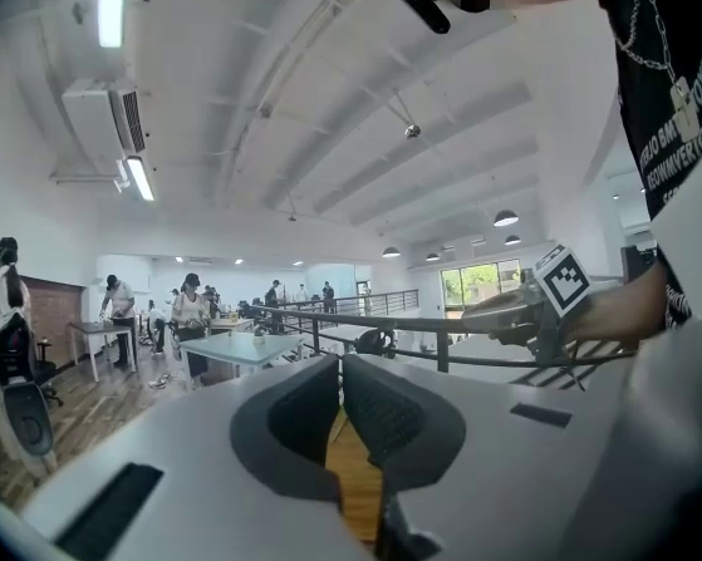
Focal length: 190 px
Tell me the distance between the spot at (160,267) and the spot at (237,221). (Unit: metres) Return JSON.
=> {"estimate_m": 2.432}
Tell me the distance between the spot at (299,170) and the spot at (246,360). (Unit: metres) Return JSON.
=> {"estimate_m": 3.229}
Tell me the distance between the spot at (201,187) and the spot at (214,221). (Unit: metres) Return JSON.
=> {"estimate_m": 0.833}
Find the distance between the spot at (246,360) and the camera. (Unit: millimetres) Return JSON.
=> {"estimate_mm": 1327}
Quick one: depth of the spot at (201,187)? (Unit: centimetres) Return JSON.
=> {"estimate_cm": 282.7}
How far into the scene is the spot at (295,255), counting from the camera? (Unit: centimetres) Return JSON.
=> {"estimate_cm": 471.3}
